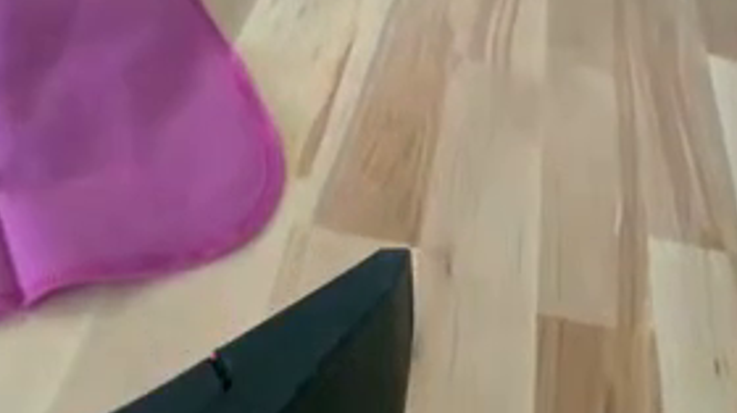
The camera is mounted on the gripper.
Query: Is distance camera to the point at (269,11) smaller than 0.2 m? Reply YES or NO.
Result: NO
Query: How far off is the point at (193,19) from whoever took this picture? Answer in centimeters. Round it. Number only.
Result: 37
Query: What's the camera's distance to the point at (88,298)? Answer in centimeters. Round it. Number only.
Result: 28
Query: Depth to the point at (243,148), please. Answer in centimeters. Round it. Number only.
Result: 33
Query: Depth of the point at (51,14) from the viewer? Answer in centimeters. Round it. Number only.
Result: 34
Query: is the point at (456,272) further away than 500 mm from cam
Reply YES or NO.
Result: NO
